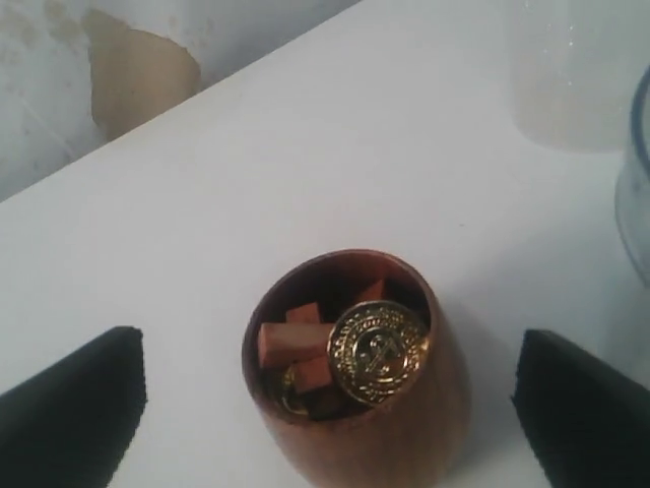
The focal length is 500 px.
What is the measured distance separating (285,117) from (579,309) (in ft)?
0.902

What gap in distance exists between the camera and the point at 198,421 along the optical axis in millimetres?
231

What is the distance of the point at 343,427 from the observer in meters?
0.136

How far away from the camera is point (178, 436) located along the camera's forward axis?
8.97 inches

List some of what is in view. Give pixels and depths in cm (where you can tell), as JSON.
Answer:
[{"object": "small rounded brown wooden cup", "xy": [355, 407]}, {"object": "gold coin", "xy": [378, 351], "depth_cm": 15.4}]

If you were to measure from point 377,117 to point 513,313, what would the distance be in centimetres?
19.6

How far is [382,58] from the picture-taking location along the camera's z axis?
17.13 inches

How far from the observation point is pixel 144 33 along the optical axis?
472 mm

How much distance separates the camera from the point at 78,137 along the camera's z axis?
1.610 feet

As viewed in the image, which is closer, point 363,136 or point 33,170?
point 363,136

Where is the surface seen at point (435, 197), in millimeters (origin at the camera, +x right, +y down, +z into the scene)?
(64, -14, 289)

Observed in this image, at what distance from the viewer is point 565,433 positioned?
3.89 inches

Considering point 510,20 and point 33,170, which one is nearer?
point 510,20

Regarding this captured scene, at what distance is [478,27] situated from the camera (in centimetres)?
42.0

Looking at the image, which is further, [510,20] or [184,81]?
[184,81]

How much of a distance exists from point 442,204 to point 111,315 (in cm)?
20.6

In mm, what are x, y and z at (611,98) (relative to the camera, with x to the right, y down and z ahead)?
(151, -65, 265)

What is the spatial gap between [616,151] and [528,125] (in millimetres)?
54
